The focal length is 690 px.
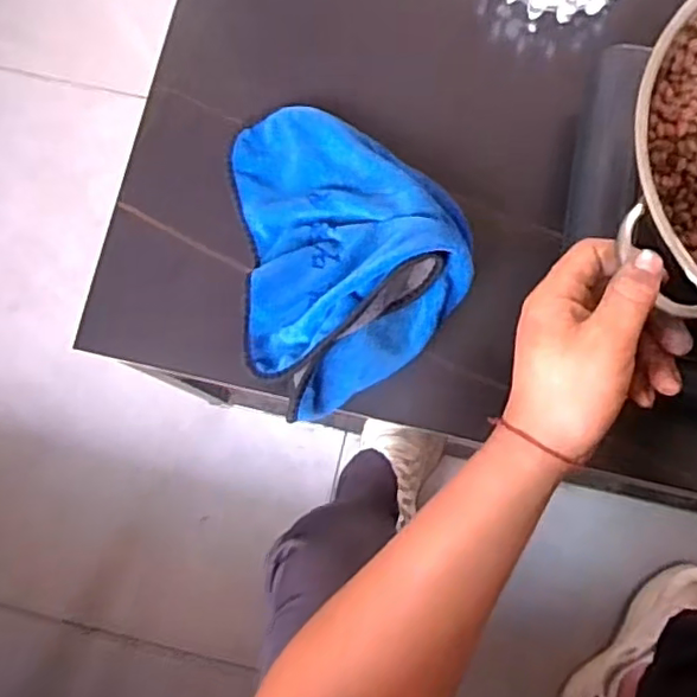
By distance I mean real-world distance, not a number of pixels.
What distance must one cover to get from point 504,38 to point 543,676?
804 millimetres

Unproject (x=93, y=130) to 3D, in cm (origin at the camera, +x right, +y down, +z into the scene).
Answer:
(-39.6, -33.7, 106.9)

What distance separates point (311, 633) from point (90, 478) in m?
0.696

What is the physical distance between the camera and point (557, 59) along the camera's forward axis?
0.636 m

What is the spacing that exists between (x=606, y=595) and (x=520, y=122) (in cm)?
68.3

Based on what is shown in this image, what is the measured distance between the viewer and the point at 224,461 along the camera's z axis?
999 millimetres

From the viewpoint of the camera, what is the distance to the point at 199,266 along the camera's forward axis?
609 mm

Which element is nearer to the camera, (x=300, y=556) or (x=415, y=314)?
(x=300, y=556)

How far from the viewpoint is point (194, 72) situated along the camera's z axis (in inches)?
24.17

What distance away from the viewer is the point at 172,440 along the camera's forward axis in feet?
3.284

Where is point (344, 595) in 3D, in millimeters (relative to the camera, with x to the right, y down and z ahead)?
(-2, 146, 407)

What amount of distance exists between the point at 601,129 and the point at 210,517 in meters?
0.732

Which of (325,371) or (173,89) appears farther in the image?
(173,89)

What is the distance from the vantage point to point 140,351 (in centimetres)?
59.0

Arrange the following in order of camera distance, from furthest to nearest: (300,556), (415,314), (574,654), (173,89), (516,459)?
(574,654) > (173,89) > (415,314) > (300,556) > (516,459)

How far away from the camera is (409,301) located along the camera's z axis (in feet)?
1.772

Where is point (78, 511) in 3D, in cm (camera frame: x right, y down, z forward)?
(-38.9, 23.5, 99.5)

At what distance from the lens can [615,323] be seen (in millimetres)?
357

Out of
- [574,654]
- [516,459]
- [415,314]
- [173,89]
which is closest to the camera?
[516,459]

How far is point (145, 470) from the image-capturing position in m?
0.998

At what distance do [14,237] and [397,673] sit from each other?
896 millimetres

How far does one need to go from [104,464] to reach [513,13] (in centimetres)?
78.8

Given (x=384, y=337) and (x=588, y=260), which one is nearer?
(x=588, y=260)
